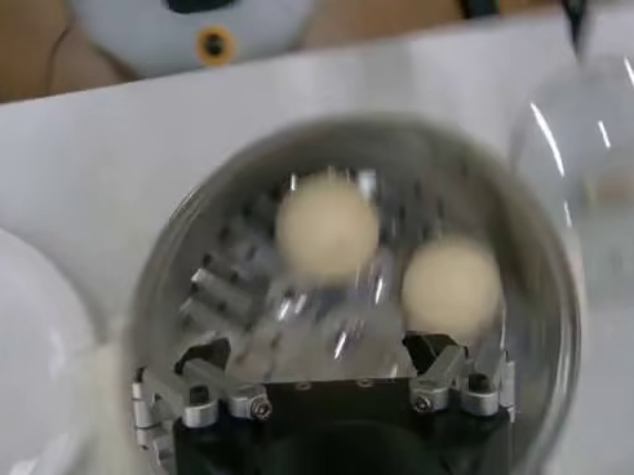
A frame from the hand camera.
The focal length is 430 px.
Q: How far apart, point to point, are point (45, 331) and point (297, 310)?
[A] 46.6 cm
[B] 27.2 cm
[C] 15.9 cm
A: [B]
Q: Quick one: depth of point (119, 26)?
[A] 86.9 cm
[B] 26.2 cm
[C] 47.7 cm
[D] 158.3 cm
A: [A]
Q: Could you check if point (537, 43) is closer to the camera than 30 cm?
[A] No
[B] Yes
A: [A]
